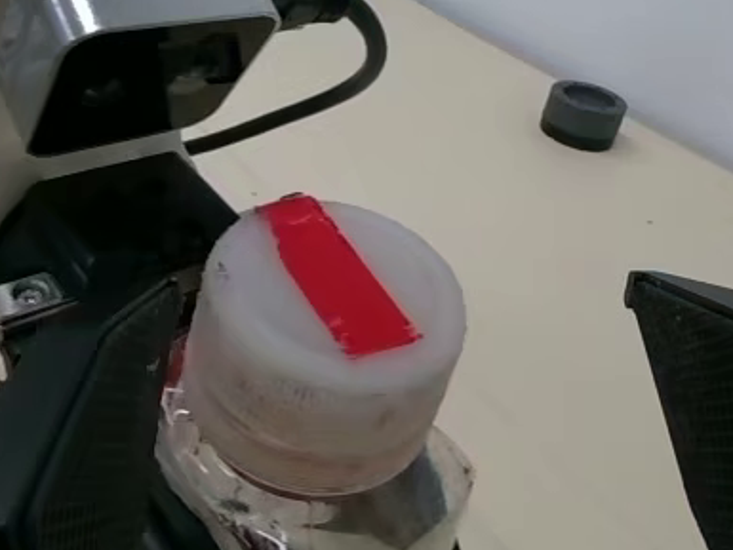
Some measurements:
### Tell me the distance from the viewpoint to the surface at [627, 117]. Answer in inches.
29.2 in

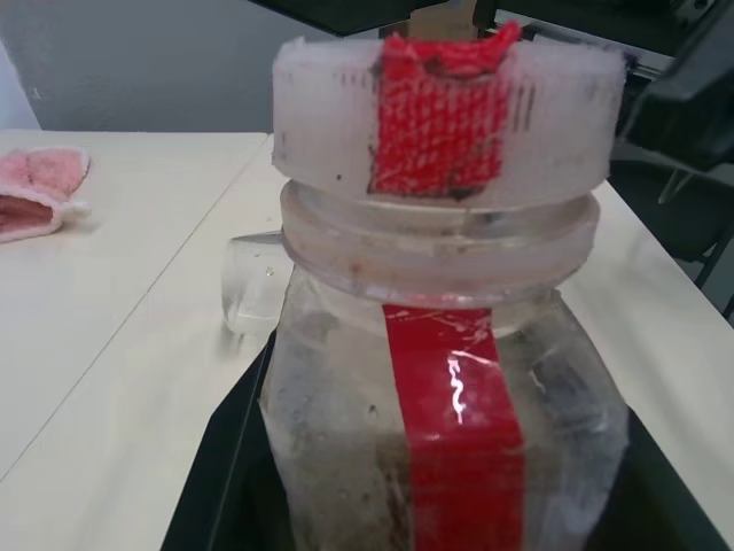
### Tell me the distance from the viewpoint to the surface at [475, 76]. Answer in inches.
2.3 in

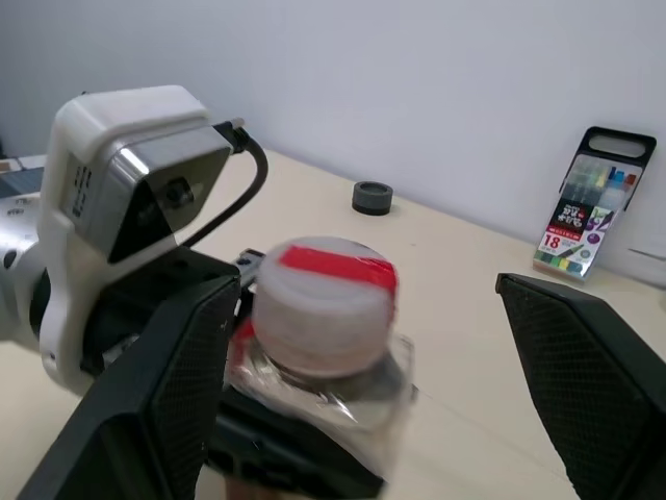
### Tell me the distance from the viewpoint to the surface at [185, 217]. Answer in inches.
5.8 in

